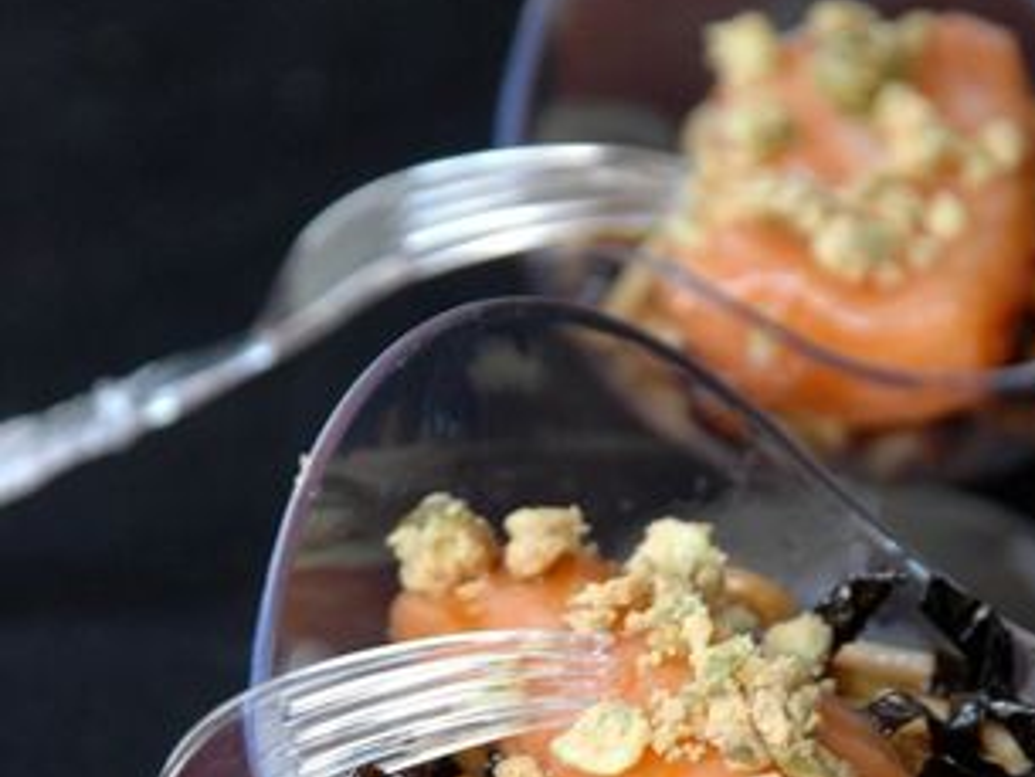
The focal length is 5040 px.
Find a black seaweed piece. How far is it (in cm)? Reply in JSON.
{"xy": [968, 754], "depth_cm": 40.4}
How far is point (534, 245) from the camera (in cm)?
50.4
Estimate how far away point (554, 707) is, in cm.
39.9
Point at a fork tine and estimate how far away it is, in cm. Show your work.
Position in the image: (432, 710)
Endpoints: (283, 734), (598, 687)
Span in the image = √((598 − 283)² + (734 − 687)²) = 318 px
Actual span ≈ 2.5 cm
Depth = focal length × actual span ÷ span in the image = 5040 × 2.5 ÷ 318 = 39.6 cm
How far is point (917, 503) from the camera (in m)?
0.514
